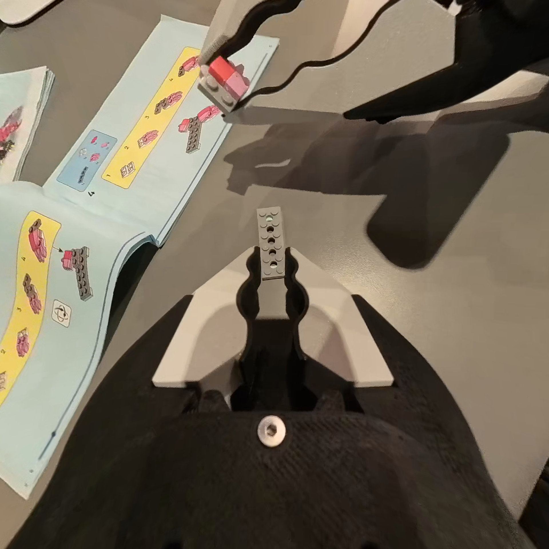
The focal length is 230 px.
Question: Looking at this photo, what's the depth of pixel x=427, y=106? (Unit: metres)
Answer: around 0.096 metres

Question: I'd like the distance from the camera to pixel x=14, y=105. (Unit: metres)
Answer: around 0.222 metres

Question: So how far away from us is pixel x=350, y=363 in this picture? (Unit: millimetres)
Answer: around 69 millimetres

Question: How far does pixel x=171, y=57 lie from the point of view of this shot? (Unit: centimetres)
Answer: around 20.8 centimetres

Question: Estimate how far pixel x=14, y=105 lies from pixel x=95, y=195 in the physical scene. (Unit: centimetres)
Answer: around 15.0 centimetres

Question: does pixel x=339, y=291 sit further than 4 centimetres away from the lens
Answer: yep

